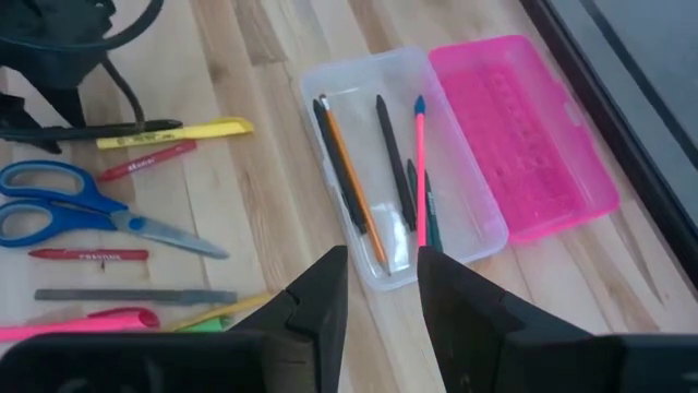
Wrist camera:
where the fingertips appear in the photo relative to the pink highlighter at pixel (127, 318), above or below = Above
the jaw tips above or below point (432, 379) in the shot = Above
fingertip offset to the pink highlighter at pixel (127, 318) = Left: 18 cm, down: 13 cm and forward: 13 cm
